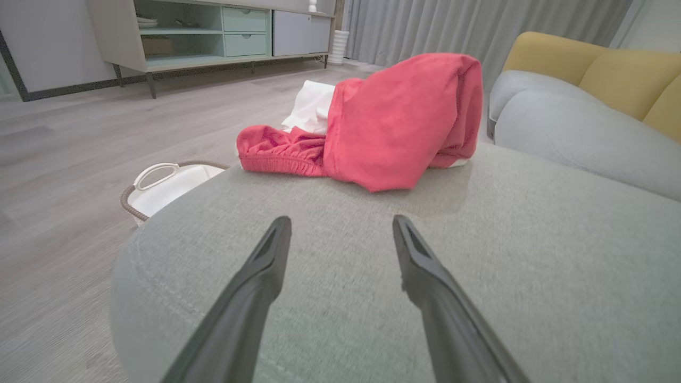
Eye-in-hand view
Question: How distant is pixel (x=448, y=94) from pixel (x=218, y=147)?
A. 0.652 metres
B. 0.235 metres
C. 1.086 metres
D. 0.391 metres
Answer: C

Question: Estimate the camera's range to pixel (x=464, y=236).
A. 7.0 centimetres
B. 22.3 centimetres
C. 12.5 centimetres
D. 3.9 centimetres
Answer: B

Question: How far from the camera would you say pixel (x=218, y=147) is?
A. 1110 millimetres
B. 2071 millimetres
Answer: A

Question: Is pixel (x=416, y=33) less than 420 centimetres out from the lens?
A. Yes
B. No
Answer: A

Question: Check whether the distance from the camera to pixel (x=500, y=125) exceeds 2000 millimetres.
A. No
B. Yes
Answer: A

